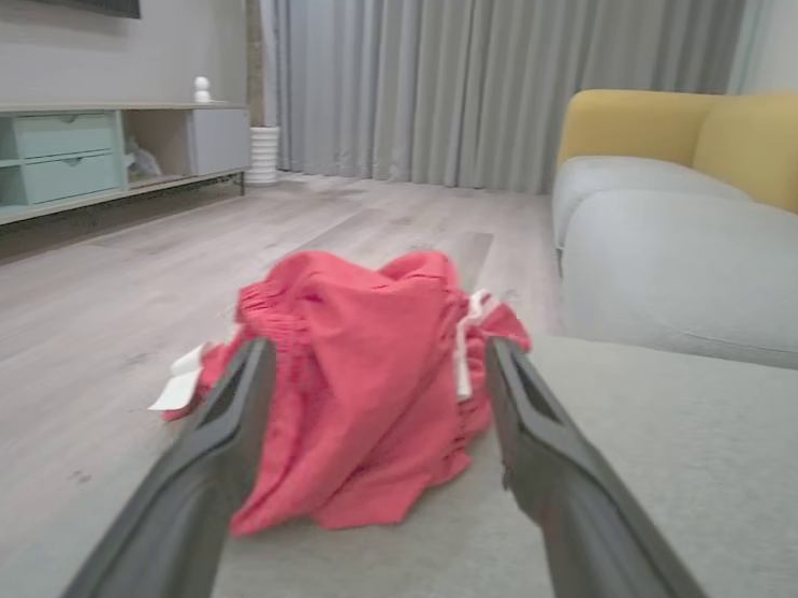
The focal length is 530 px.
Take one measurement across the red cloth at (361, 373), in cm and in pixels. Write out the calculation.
Actual size ≈ 12.7 cm
Opposite edges: (354, 265), (373, 523)
Size in pixels = sqrt((373 - 354)^2 + (523 - 265)^2) = 259 px
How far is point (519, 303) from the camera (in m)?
1.614
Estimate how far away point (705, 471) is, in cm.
29.2
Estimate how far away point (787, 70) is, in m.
2.289
